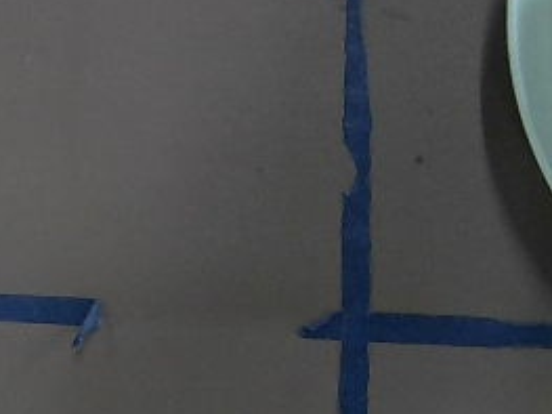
The z-distance from the camera to the spot at pixel <536, 110> is 31.3 cm.
The depth at the spot at pixel <435, 78> is 34.1 cm.
Relative to the camera, the spot at pixel <183, 125> sits at a depth of 34.9 cm.
The distance between the lens and the spot at pixel <466, 40> is 34.0 cm.
A string stretched from the spot at pixel <464, 314> to the spot at pixel <217, 40> would measure 12.8 cm.
